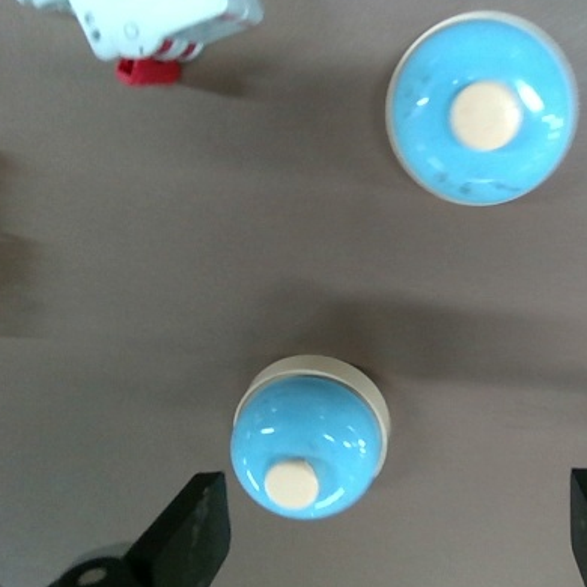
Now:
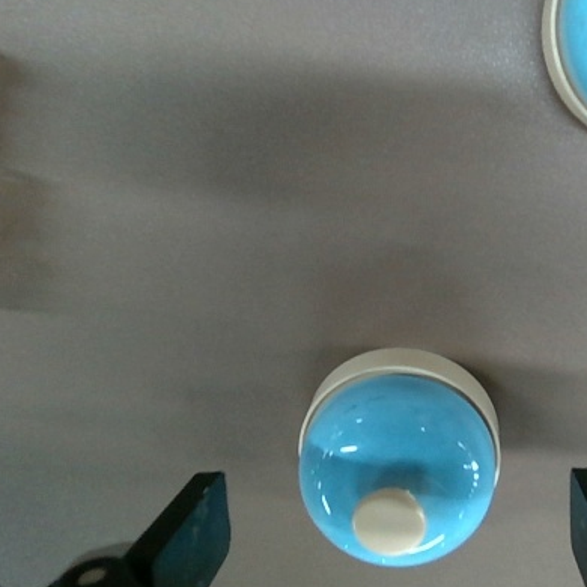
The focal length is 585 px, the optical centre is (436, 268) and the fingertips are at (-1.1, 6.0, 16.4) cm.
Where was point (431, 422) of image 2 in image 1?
[326, 410]
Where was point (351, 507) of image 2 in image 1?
[265, 474]
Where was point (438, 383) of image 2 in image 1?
[332, 381]
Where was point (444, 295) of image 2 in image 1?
[336, 314]
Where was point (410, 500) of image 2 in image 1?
[307, 468]
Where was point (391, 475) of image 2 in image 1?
[294, 450]
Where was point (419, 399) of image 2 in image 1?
[317, 394]
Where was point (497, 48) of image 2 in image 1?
[355, 134]
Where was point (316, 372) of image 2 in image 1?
[246, 375]
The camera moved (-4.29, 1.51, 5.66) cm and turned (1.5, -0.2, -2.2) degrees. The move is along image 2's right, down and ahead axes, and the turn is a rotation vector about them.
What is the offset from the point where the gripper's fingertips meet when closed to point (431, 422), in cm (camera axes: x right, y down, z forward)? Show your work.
Match in image 1: (326, 410)
Lens distortion: small
Without the rotation = (326, 410) rotated by (-1.5, 0.2, 2.2) degrees = (322, 422)
Parallax in x = 322 - 431 = -109 px
Pixels from centre = 322 - 436 = -114 px
Depth = (focal length · move right - pixels from centre · move ahead) / parallax = (585 · (-4.29) - (-114) · 5.66) / (-109) = (-2509.65 - (-645.24)) / (-109) = -1864.41 / (-109) = 17.1 cm
Right of the camera = (x - centre x) · depth / focal length = (431 - 436) · 17.1 / 585 = -0.1 cm
Down from the camera = (y - centre y) · depth / focal length = (422 - 268) · 17.1 / 585 = 4.5 cm
From the fingertips = (right, down, depth) - fingertips = (-0.1, 4.5, 17.1) - (-1.1, 6.0, 16.4) = (1.0, -1.5, 0.7) cm
Between the fingers? maybe
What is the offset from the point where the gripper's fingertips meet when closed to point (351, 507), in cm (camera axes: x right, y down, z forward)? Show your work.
Match in image 1: (265, 474)
Lens distortion: small
Without the rotation = (265, 474) rotated by (-1.5, 0.2, 2.2) degrees = (257, 484)
Parallax in x = 257 - 351 = -94 px
Pixels from centre = 257 - 436 = -179 px
Depth = (focal length · move right - pixels from centre · move ahead) / parallax = (585 · (-4.29) - (-179) · 5.66) / (-94) = (-2509.65 - (-1013.14)) / (-94) = -1496.51 / (-94) = 15.9 cm
Right of the camera = (x - centre x) · depth / focal length = (351 - 436) · 15.9 / 585 = -2.3 cm
Down from the camera = (y - centre y) · depth / focal length = (507 - 268) · 15.9 / 585 = 6.5 cm
From the fingertips = (right, down, depth) - fingertips = (-2.3, 6.5, 15.9) - (-1.1, 6.0, 16.4) = (-1.2, 0.5, -0.5) cm
Between the fingers? yes
